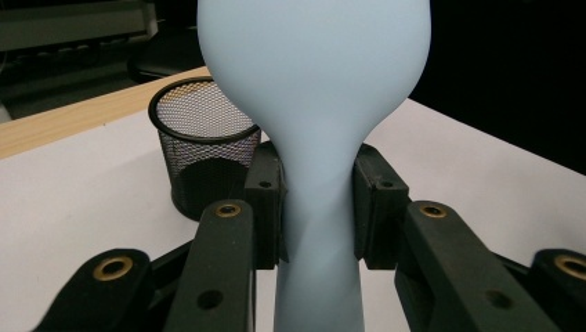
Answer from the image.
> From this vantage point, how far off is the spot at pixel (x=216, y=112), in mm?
280 mm
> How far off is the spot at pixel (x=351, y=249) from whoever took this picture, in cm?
9.8 cm
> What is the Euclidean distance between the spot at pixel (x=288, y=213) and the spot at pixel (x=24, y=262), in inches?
9.5 in
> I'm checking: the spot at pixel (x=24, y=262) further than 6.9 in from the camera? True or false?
True
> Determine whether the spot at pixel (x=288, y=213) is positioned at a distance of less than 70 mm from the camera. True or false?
False
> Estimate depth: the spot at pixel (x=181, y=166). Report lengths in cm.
22.6 cm
